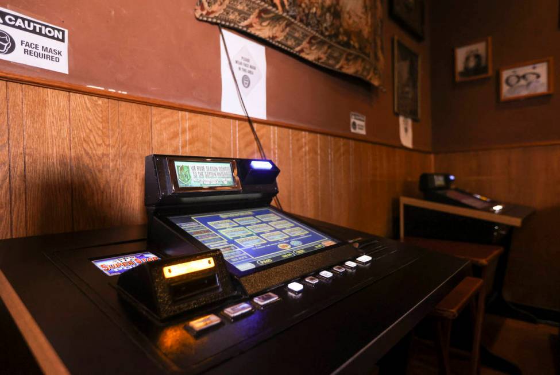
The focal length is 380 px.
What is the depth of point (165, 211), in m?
0.775
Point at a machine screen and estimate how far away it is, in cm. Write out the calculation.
Location: (253, 235)
Edge pixels: (169, 218), (338, 242)
Size in the image = √((338 - 169)² + (242 - 218)²) = 171 px
Real size ≈ 35.5 cm
Depth = focal length · real size / size in the image = 380 · 35.5 / 171 = 78.9 cm
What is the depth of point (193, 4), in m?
1.174
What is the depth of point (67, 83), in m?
0.895
